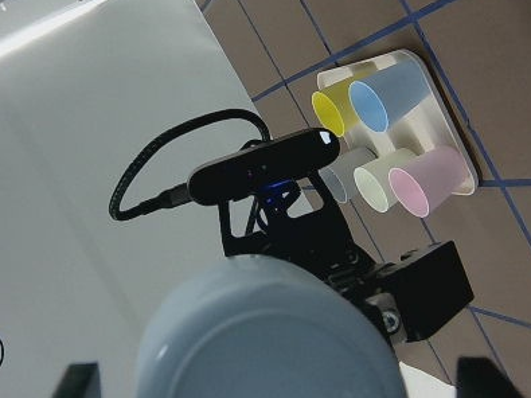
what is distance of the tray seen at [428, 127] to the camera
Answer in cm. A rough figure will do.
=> About 87 cm
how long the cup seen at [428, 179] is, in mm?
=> About 102 mm
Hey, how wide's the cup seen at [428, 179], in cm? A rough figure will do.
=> About 7 cm
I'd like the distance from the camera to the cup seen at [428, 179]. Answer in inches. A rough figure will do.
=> About 32 in
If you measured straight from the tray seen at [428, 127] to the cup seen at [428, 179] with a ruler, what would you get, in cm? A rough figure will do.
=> About 9 cm
